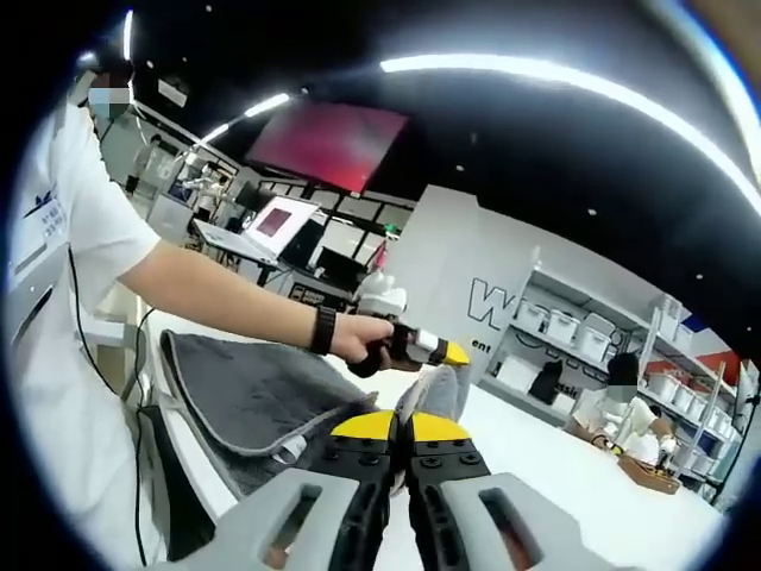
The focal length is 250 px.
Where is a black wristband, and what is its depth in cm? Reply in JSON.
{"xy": [326, 315], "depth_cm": 30.9}
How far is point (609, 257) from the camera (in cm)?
231.0
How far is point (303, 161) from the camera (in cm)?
72.6
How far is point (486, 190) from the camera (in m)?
2.892
